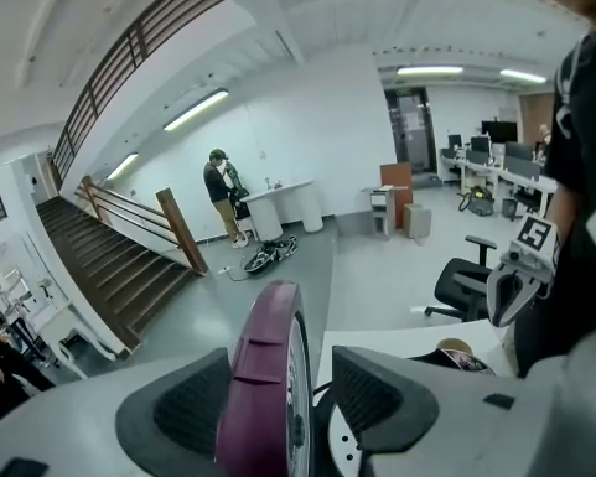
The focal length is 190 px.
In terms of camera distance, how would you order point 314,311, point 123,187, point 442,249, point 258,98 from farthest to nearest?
point 123,187
point 258,98
point 442,249
point 314,311

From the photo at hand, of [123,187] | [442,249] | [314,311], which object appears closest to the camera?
[314,311]

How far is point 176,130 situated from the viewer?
2.832 metres

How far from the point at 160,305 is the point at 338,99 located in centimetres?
360.1

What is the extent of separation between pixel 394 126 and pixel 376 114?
2.661m

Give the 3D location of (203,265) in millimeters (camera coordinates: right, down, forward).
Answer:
(-1354, 378, 2457)

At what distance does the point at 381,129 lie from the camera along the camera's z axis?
242.7cm

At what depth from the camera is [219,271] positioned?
237.3cm

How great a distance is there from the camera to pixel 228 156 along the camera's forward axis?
9.686 ft

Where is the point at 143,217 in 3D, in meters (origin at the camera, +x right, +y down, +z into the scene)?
(-2.228, -0.363, 2.192)

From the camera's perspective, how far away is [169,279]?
7.144ft

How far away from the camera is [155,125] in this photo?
2.538 metres

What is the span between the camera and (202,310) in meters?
1.685

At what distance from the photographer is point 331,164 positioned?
2763mm

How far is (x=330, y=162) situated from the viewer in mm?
2755

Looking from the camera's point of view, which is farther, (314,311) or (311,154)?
(311,154)

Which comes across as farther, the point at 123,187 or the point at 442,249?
the point at 123,187

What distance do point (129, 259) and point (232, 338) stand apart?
2.261m

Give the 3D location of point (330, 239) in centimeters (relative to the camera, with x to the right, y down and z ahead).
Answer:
(42.5, 1.3, 246.1)

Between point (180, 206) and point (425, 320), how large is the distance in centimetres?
440.8

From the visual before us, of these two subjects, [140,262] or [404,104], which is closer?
[140,262]

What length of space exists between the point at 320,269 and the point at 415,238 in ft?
5.225

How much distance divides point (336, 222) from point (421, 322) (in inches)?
76.56
